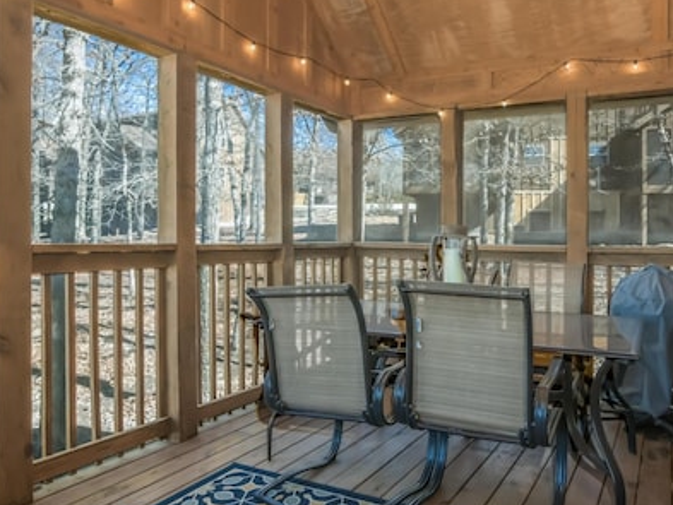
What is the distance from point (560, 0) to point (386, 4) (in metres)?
1.39

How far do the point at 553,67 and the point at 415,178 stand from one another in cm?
150

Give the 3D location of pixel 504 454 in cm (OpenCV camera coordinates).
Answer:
(98, 117, 298)

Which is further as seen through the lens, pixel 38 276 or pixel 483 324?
pixel 38 276

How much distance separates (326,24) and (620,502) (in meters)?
4.08

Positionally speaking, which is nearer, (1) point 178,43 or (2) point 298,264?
(1) point 178,43

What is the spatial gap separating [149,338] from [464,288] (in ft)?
7.53

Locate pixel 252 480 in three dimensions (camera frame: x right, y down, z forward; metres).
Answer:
(-0.41, 1.16, 2.85)

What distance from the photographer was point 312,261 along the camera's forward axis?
4.63 m

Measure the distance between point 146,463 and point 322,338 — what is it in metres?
1.41

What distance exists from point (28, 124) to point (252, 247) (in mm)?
1664

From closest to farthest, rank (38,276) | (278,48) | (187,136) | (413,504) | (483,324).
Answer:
(483,324)
(413,504)
(38,276)
(187,136)
(278,48)

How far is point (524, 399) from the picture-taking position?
77.4 inches

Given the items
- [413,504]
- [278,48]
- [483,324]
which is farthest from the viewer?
[278,48]

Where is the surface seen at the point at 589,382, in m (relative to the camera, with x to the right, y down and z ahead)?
(1.34, 0.69, 2.63)

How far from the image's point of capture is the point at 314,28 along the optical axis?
14.7 ft

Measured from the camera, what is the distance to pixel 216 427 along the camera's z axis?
3.70 m

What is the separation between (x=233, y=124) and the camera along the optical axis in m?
4.05

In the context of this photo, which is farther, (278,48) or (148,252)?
(278,48)

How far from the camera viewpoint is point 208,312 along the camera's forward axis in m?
3.88

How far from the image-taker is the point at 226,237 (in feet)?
13.1

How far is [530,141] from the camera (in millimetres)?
4131

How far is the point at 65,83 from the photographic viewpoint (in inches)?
122
